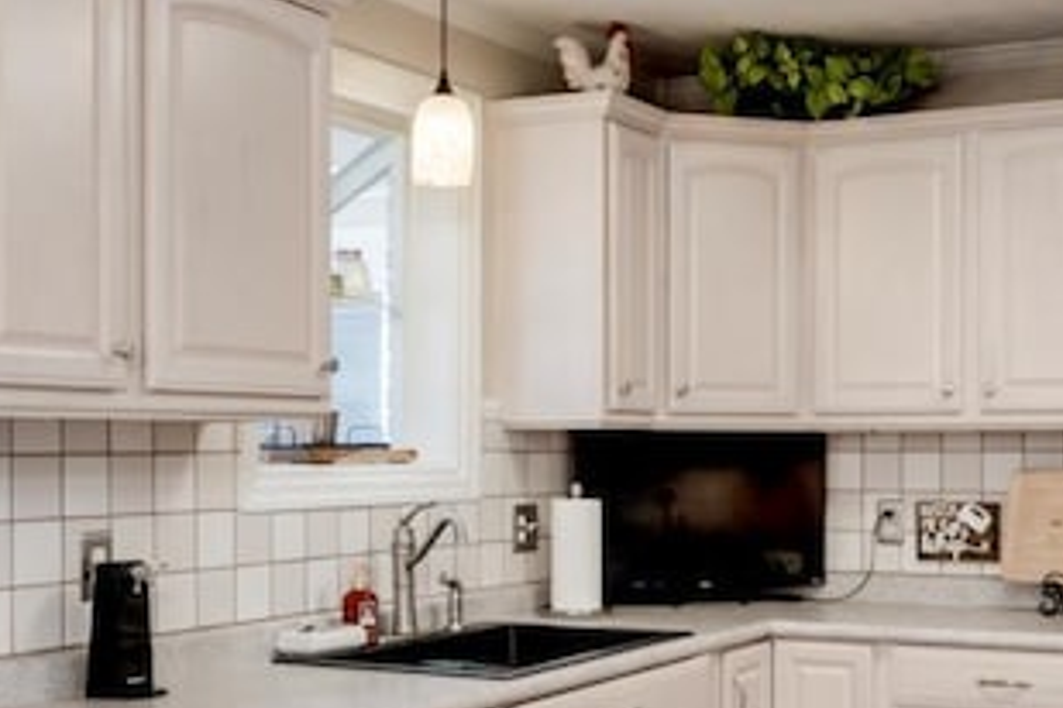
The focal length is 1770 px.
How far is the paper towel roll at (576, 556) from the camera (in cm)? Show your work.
Opposite edges: (576, 495), (576, 616)
Physical span: about 30.1 cm
Span in pixels = 616 - 495 = 121 px
Depth = focal length * physical span / span in pixels = 1770 * 30.1 / 121 = 440.3 cm
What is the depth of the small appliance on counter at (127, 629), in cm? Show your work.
Opposite edges: (123, 559), (123, 700)
Physical span: about 23.8 cm
Span in pixels = 700 - 559 = 141 px
Depth = focal length * physical span / span in pixels = 1770 * 23.8 / 141 = 298.8 cm
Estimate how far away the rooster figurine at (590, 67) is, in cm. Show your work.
Opposite edges: (557, 59), (631, 59)
Physical span: about 18.2 cm
Span in pixels = 631 - 557 = 74 px
Depth = focal length * physical span / span in pixels = 1770 * 18.2 / 74 = 435.3 cm
